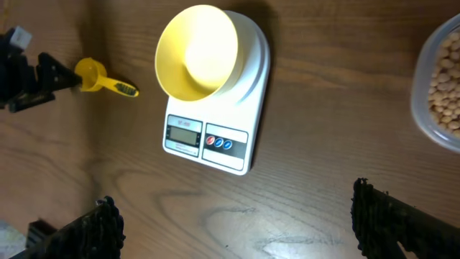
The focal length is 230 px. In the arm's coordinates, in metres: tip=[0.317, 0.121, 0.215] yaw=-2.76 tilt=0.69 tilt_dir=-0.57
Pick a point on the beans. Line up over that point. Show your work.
Beans: at (448, 79)
Going straight down, the gripper lands at: (305, 175)
Error right in the picture ~ 0.125 m
Error up in the picture ~ 0.089 m
Picture right, in the arm's axes = (cos(yaw), sin(yaw)) = (cos(-2.76), sin(-2.76)) = (-0.928, -0.372)
Picture up, in the arm's axes = (-sin(yaw), cos(yaw)) = (0.372, -0.928)
Move = error right * picture right + error up * picture up = 0.125 * (-0.928, -0.372) + 0.089 * (0.372, -0.928) = (-0.083, -0.129) m
Target = tip + move = (0.317, 0.121) + (-0.083, -0.129) = (0.234, -0.008) m
Distance to move = sqrt((-0.083)**2 + (-0.129)**2) = 0.153 m
Lined up to begin with (within 0.02 m)? 0.153 >= 0.02, so no
